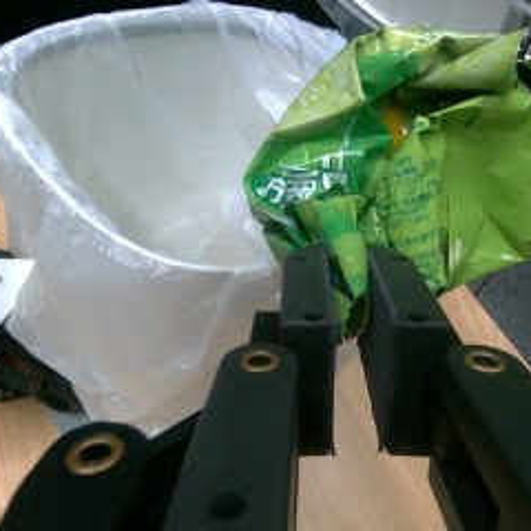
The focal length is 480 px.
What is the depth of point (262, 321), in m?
0.09
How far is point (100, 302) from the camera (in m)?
0.18
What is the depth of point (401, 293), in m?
0.09
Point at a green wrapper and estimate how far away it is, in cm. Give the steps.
Pixel: (448, 153)
Edges: (431, 30), (523, 260)
Size in pixels = sqrt((523 - 431)^2 + (260 - 30)^2) = 248 px
Actual size ≈ 6.7 cm
Distance = focal length * actual size / size in pixels = 480 * 6.7 / 248 = 13.0 cm
